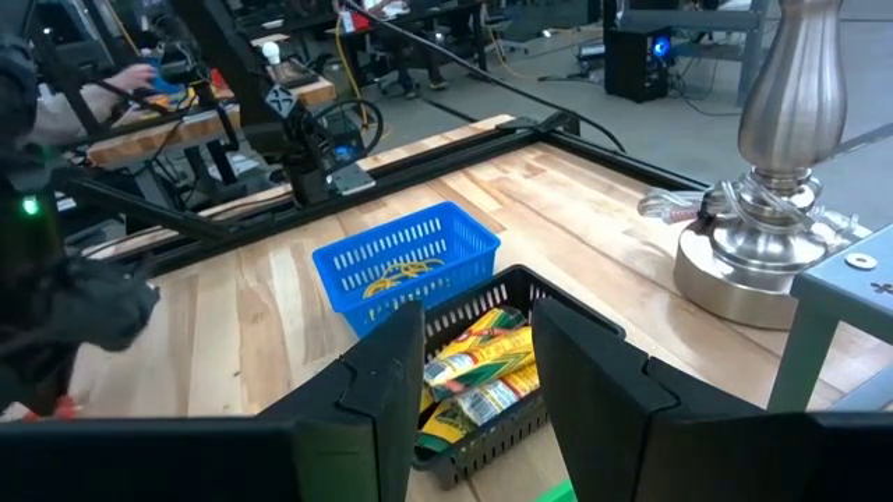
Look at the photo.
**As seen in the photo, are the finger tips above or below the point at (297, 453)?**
The finger tips appear above the point at (297, 453) in the photo.

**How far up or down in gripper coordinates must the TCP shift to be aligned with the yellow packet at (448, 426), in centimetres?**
You'd move 15.4 cm down.

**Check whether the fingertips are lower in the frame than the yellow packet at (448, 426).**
No.

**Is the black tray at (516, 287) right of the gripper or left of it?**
From what I can see, right.

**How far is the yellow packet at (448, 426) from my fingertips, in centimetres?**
About 20.7 cm.

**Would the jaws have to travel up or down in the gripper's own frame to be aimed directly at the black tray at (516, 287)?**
You'd move down.

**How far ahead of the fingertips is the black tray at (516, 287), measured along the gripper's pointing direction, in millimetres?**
I'd say 237 mm.

